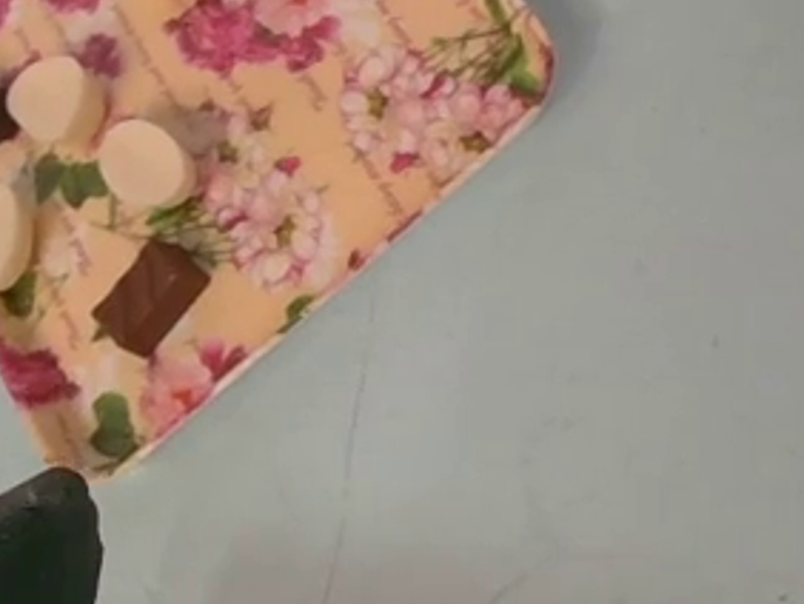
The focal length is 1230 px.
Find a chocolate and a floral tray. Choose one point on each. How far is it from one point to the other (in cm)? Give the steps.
Chocolate: at (149, 300), depth: about 40.3 cm
Floral tray: at (343, 49), depth: about 40.9 cm
Gap across the image: about 10.5 cm
Depth gap = 40.9 - 40.3 = 0.6 cm
Distance = sqrt(gap across the image^2 + depth gap^2) = sqrt(10.5^2 + 0.6^2) = 10.5 cm
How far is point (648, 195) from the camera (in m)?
0.361
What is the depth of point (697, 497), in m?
0.337
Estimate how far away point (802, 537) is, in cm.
32.4
